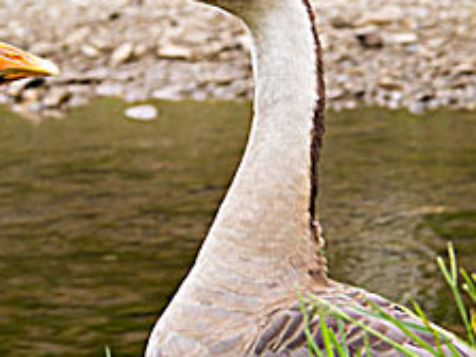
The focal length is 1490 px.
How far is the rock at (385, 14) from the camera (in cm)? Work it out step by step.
Opposite edges: (360, 18), (405, 15)
Physical size ≈ 38.2 cm
Size in pixels = sqrt((405 - 360)^2 + (18 - 15)^2) = 45 px
Distance = focal length * physical size / size in pixels = 1490 * 38.2 / 45 = 1264.8 cm
